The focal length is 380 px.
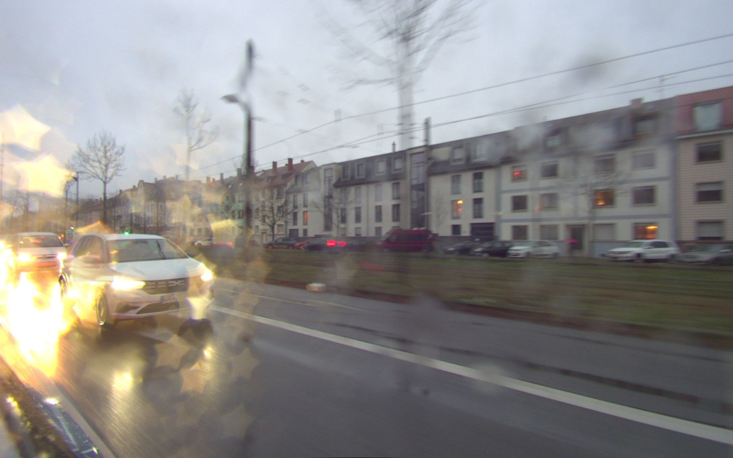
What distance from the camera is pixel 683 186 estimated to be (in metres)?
30.5

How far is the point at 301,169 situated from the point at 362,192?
1969cm

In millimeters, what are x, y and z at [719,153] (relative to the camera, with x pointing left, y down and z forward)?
(-31379, -6318, 33302)

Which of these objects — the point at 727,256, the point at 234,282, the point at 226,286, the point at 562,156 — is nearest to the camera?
the point at 226,286

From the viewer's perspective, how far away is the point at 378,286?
948 cm

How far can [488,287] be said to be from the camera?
9.39 meters

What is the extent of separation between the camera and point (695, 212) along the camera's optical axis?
30.0m

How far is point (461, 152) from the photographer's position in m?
44.3

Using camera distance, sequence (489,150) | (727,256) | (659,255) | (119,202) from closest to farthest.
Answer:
(727,256), (659,255), (489,150), (119,202)

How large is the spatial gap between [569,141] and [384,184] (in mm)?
22193

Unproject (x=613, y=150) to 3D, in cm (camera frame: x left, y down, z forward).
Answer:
(-2238, -668, 3371)

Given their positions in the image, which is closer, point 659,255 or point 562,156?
point 659,255

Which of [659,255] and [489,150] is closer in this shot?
[659,255]

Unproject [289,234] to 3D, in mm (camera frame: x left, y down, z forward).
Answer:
(12186, 1145, 64686)

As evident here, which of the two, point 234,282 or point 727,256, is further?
point 727,256

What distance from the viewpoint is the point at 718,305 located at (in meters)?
6.63

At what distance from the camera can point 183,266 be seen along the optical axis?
7.51 metres

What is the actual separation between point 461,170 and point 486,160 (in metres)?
2.88

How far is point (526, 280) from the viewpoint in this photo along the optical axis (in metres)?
11.4

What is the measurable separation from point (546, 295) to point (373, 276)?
556cm

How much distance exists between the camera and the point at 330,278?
10719mm

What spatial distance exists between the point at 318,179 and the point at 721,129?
47971 mm

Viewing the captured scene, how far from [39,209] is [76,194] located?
12.6 metres
